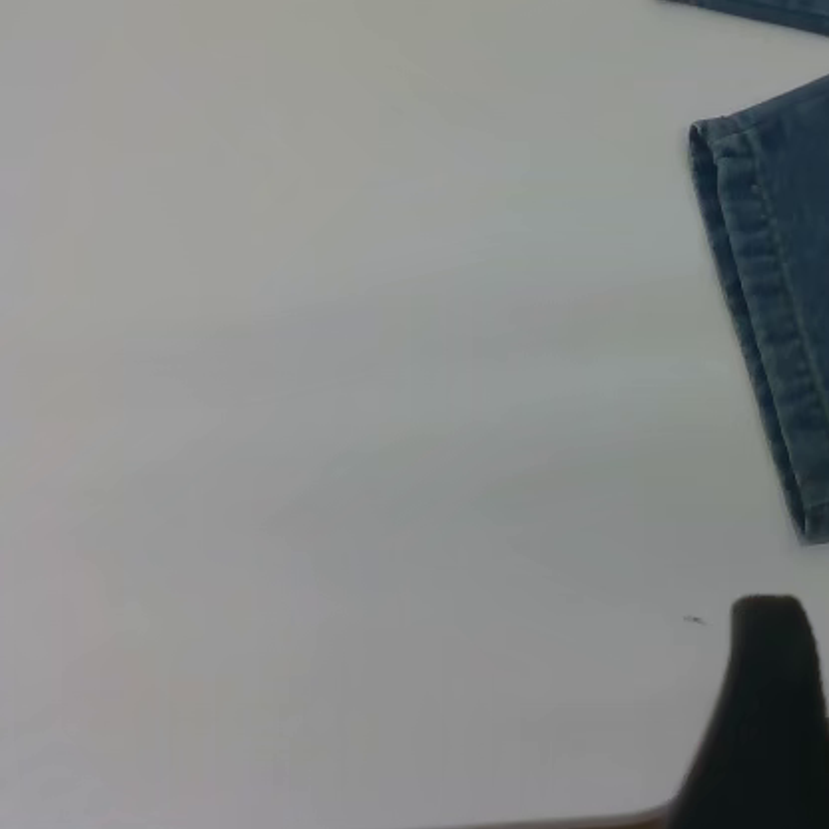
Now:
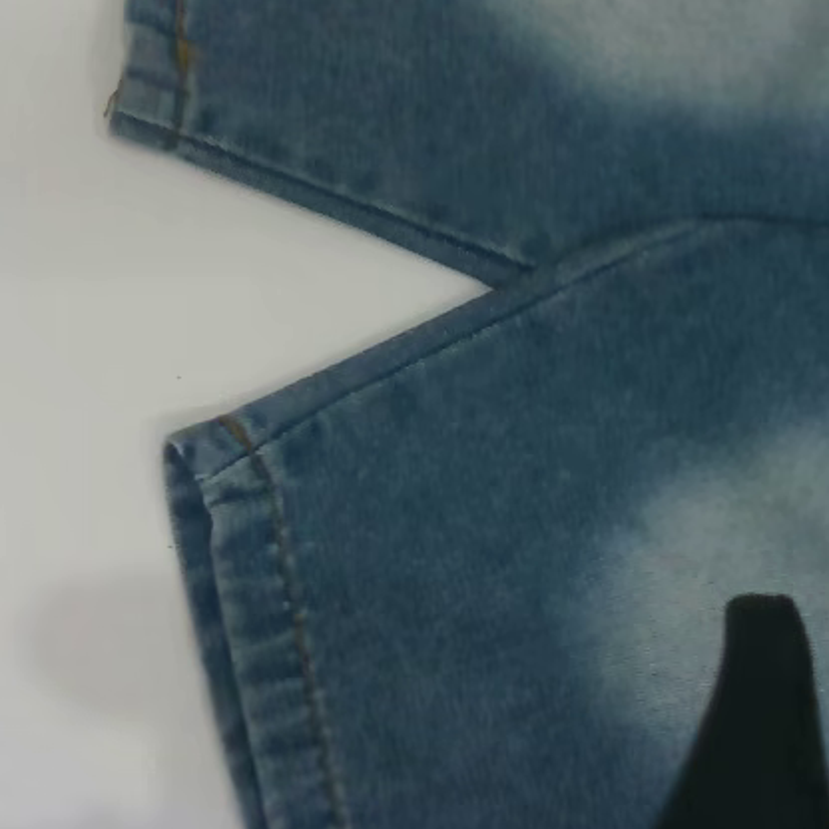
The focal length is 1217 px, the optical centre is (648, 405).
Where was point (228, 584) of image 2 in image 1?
[727, 204]
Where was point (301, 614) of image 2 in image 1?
[773, 222]
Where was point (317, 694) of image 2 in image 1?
[784, 265]
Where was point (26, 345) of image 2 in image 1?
[623, 98]
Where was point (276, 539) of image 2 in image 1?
[756, 182]
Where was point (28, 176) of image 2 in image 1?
[620, 21]
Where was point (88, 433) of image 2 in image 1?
[654, 137]
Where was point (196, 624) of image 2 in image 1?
[713, 231]
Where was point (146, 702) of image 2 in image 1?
[690, 268]
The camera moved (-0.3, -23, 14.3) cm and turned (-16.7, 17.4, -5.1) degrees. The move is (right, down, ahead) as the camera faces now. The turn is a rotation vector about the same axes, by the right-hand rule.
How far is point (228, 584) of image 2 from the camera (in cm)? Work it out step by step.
Same point in image 1: (727, 204)
Lens distortion: small
Corrected for the turn = (727, 204) rotated by (16.7, -17.4, 5.1) degrees = (376, -213)
Parallax in y = -213 - 584 = -797 px
Pixels from centre = -213 - 405 = -618 px
Depth = (focal length * move down - pixels from centre * move ahead) / parallax = (1217 * (-23) - (-618) * 14.3) / (-797) = (-27991 - (-8837.4)) / (-797) = -19153.6 / (-797) = 24.0 cm
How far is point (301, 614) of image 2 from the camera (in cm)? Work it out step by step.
Same point in image 1: (773, 222)
Lens distortion: small
Corrected for the turn = (773, 222) rotated by (16.7, -17.4, 5.1) degrees = (427, -181)
Parallax in y = -181 - 614 = -795 px
Pixels from centre = -181 - 405 = -586 px
Depth = (focal length * move down - pixels from centre * move ahead) / parallax = (1217 * (-23) - (-586) * 14.3) / (-795) = (-27991 - (-8379.8)) / (-795) = -19611.2 / (-795) = 24.7 cm
